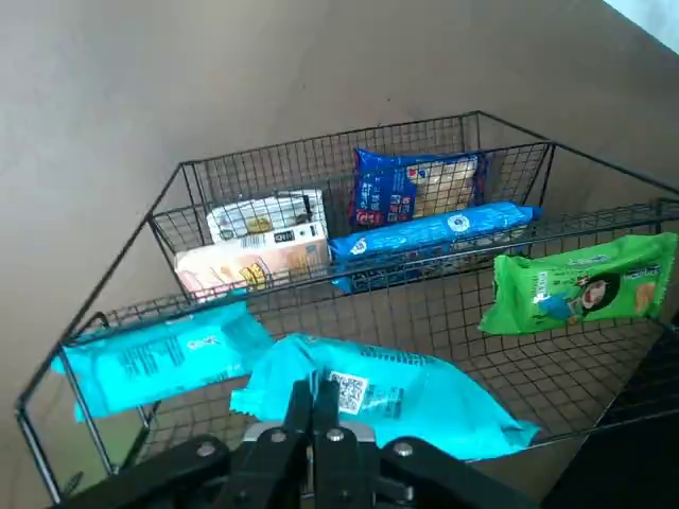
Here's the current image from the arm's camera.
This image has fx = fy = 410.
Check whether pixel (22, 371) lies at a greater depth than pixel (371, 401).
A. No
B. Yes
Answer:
B
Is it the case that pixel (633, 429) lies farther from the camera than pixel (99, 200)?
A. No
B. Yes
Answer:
B
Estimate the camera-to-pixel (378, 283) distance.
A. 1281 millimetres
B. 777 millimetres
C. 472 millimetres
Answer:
C
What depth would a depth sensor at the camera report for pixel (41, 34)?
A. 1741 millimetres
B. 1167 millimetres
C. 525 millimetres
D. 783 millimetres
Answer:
C
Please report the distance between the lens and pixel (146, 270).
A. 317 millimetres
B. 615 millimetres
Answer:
B
